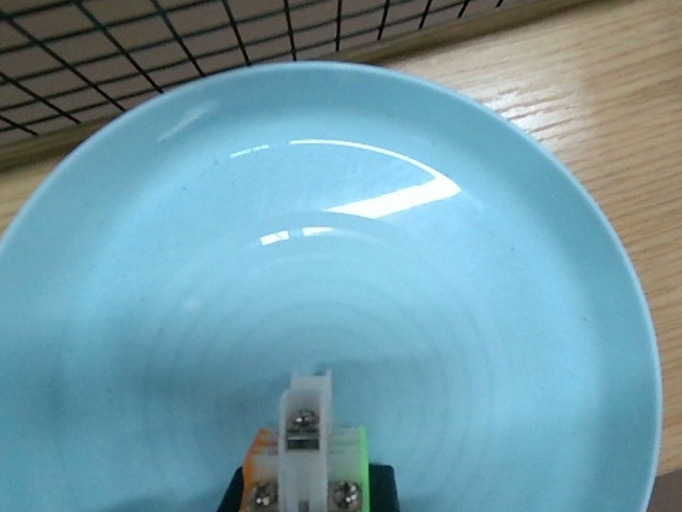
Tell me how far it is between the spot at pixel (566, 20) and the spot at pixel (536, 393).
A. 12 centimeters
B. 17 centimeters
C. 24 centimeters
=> A
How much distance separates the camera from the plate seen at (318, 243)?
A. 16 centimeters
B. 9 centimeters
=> A
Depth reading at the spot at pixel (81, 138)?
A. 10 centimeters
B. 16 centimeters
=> B
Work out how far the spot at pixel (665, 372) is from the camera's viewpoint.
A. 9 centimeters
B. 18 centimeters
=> B
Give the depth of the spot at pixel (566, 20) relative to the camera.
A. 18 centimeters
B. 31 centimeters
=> A
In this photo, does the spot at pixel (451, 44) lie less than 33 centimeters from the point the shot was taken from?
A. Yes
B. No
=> A
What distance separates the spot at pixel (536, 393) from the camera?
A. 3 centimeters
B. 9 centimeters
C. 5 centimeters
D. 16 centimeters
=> D
